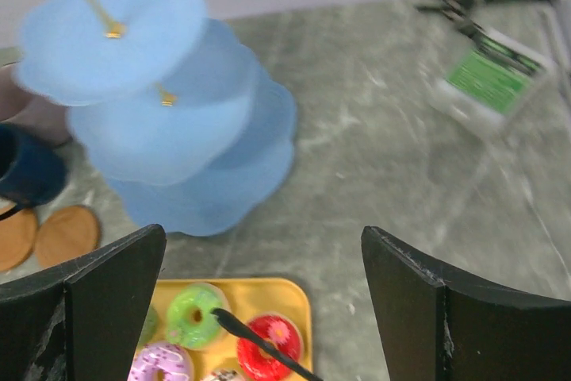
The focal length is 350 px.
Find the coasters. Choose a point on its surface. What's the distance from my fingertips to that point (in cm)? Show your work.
Where the fingertips would meet: pixel (262, 232), depth ≈ 14.9 cm
Coasters: pixel (67, 234), depth ≈ 44.5 cm
Ahead = object depth - fingertip depth = 44.5 - 14.9 = 29.6 cm
Right of the fingertips ≈ -26.6 cm
Down from the fingertips ≈ 4.1 cm
Straight-line distance = √(ahead² + right² + down²) = √(29.6² + (-26.6)² + 4.1²) = 40.0 cm
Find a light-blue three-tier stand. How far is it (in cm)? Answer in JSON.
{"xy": [195, 135], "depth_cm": 34.8}
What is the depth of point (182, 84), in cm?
36.8
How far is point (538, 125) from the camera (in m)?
0.40
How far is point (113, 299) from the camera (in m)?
0.11
